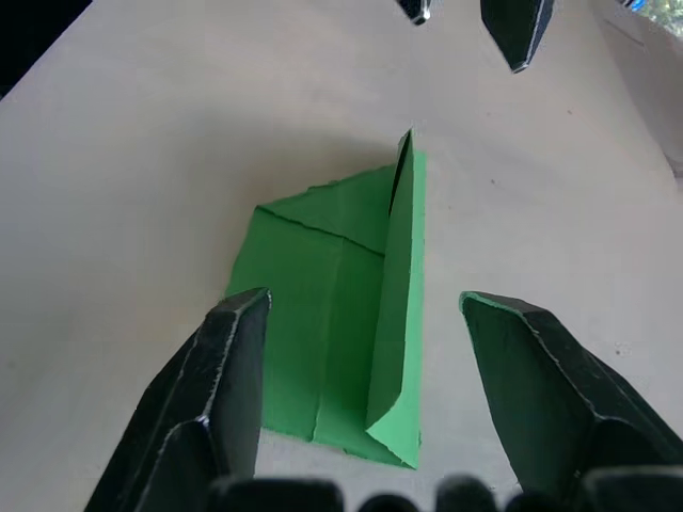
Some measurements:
depth offset pixel [621, 21] relative to pixel [244, 467] ... 15.0 inches
camera proximity pixel [313, 166] vs pixel [527, 361] ... Pixel [527, 361]
farther from lens, pixel [66, 52] or pixel [349, 470] ... Pixel [66, 52]
measured depth of pixel [162, 201] ... 5.4 inches
